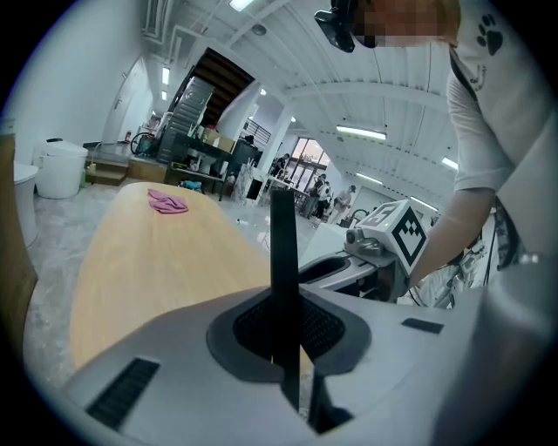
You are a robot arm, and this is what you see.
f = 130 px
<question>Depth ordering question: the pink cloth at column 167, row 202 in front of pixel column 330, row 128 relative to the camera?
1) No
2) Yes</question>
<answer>2</answer>
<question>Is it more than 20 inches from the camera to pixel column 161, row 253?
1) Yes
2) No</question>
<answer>2</answer>
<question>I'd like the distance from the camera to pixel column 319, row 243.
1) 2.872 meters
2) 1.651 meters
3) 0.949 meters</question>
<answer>3</answer>
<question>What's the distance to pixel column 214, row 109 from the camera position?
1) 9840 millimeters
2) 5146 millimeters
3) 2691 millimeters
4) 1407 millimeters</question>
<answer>3</answer>
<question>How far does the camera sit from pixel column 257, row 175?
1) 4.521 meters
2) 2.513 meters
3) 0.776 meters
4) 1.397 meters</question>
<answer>2</answer>
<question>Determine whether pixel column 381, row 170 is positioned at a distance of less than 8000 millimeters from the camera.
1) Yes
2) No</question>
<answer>1</answer>
